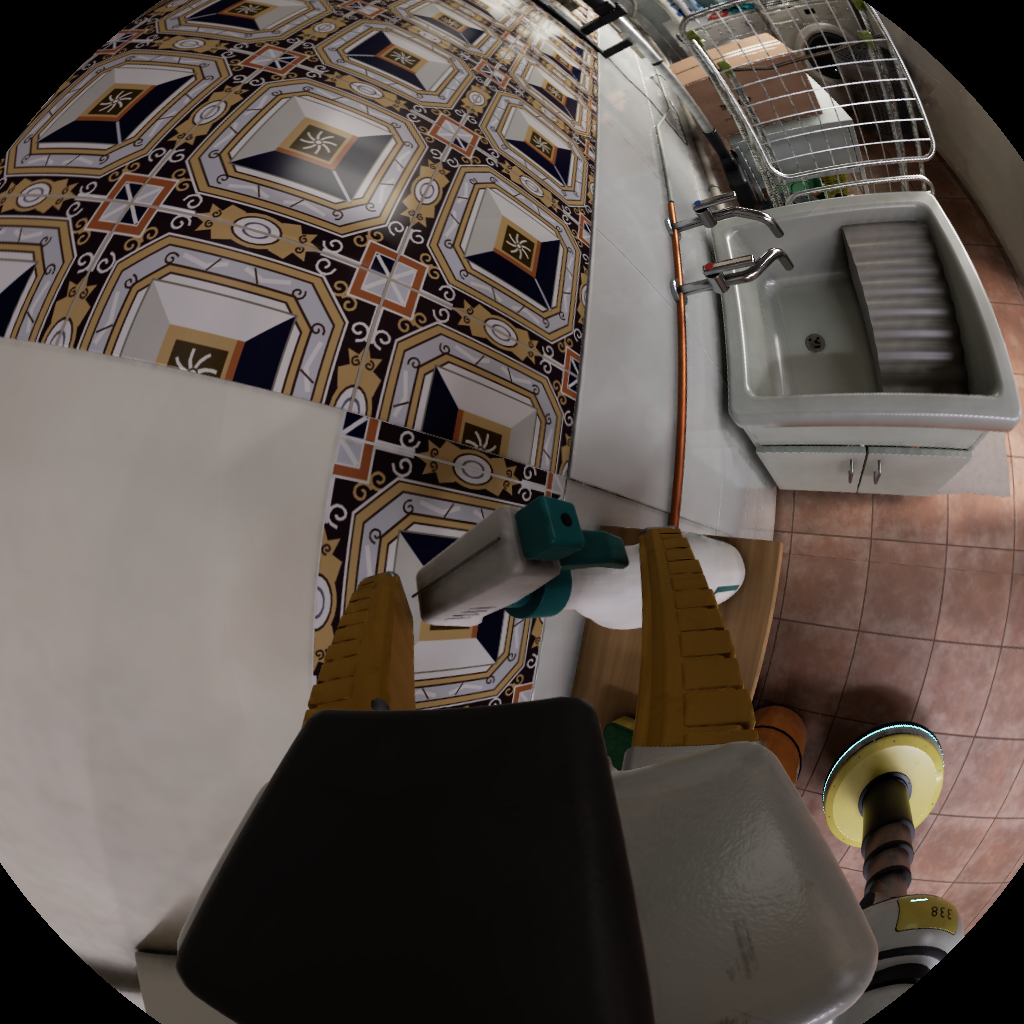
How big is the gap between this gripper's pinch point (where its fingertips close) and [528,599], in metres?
0.010

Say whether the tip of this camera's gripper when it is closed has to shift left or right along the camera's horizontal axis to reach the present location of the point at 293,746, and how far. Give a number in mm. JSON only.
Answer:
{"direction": "left", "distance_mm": 26}

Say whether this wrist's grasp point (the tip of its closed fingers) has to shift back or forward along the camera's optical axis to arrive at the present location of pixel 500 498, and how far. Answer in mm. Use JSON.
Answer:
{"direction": "forward", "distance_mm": 151}

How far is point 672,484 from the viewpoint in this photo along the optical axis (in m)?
0.531

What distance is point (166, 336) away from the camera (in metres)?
0.139

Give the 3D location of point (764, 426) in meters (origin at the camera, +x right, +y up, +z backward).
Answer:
(0.523, 0.177, -0.640)

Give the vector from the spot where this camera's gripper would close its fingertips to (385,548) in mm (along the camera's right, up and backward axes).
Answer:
(-93, 5, -85)

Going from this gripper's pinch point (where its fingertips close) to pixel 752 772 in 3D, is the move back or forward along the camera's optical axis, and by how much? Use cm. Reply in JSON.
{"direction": "back", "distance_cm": 13.4}

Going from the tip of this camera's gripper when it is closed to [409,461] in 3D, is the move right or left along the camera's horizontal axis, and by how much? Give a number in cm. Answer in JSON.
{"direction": "left", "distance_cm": 7.8}

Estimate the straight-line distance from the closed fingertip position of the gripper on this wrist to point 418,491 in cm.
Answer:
13.2

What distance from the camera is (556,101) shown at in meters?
0.343

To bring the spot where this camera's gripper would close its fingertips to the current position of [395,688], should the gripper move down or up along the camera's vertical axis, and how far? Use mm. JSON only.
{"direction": "down", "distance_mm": 18}

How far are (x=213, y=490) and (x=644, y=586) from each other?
23.2cm

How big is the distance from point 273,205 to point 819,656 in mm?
1735

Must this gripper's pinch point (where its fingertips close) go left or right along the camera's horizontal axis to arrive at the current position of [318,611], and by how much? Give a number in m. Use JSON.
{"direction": "left", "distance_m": 0.133}

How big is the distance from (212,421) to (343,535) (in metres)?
0.115

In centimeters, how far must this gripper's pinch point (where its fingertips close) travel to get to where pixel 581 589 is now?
3.3

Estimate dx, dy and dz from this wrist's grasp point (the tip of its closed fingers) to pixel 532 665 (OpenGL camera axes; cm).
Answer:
(1.7, -12.4, -19.0)

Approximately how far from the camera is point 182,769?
0.142 meters

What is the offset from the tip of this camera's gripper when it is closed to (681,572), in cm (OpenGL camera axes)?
(5.1, 1.2, 5.5)
